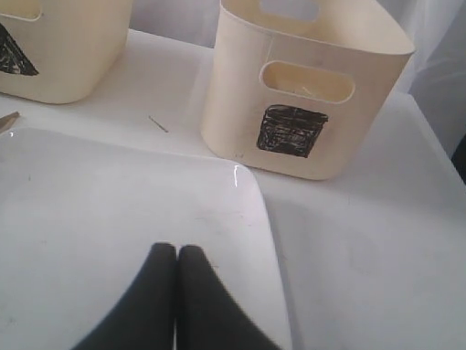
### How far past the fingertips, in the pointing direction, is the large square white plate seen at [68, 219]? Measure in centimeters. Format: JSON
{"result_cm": 15.8}

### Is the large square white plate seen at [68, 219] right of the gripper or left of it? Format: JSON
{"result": "left"}

